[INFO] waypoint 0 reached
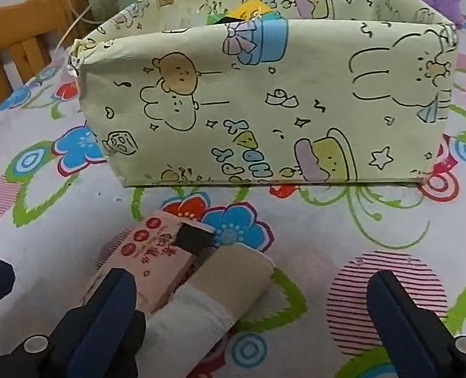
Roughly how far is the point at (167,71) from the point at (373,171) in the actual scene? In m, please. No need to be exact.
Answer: about 0.12 m
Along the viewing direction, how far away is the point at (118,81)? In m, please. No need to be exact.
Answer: about 0.16 m
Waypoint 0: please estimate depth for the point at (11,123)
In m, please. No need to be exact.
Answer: about 0.33 m
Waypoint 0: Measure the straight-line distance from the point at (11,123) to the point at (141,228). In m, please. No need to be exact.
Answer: about 0.27 m
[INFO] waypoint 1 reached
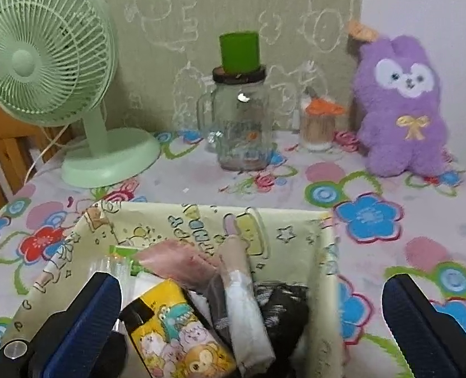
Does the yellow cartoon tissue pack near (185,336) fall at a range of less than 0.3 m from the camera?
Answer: yep
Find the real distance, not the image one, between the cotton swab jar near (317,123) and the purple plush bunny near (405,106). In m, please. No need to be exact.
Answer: about 0.13 m
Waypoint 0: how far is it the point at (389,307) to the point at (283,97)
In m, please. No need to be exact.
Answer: about 0.10 m
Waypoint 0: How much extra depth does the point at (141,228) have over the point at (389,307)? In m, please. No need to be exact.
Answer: about 0.09 m
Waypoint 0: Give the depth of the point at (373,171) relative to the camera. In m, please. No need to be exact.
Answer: about 0.18 m
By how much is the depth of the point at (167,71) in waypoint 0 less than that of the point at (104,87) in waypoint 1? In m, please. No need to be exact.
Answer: 0.24 m
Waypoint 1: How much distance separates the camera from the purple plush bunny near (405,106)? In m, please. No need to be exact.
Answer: about 0.41 m
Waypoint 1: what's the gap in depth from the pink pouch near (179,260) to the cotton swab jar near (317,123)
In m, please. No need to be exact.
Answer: about 0.26 m
